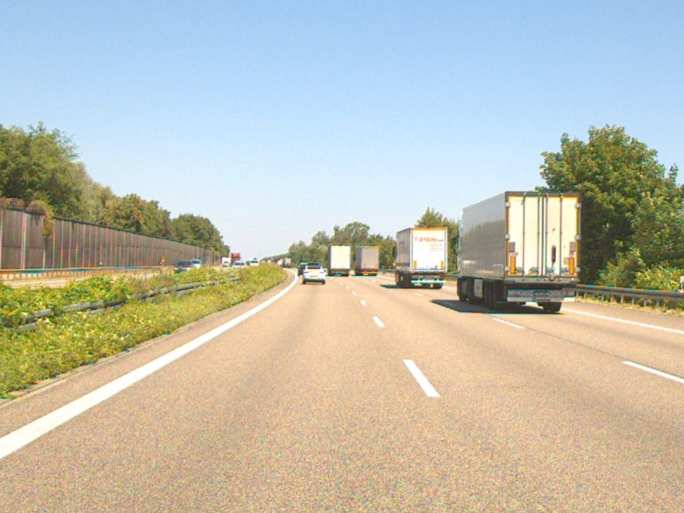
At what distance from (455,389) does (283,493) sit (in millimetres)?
7625

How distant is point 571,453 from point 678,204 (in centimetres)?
5029

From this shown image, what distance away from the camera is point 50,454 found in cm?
1015

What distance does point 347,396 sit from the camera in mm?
14725

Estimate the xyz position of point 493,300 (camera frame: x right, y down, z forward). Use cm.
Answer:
(564, 156, 4641)

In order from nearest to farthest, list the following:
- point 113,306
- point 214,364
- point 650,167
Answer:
point 214,364
point 113,306
point 650,167

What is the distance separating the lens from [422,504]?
8034 millimetres

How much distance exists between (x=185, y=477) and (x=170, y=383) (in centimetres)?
717

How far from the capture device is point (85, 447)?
1056cm

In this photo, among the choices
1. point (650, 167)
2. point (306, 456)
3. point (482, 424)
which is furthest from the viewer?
point (650, 167)

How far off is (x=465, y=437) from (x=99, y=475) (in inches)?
141

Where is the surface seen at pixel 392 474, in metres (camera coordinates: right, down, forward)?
(0.38, 1.53, 9.22)

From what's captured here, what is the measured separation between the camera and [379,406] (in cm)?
1369

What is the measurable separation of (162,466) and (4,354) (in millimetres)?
8673

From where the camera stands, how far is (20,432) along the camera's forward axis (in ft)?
37.7

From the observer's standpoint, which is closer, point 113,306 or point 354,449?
point 354,449

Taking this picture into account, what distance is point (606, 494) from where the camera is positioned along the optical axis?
8.52 m

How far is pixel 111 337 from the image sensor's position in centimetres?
2212

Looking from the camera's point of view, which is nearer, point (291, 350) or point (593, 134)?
point (291, 350)

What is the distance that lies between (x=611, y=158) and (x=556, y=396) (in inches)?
2266

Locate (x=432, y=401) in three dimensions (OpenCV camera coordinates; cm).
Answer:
(104, 158, 1429)

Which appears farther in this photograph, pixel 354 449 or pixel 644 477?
pixel 354 449

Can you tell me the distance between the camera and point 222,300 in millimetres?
43802
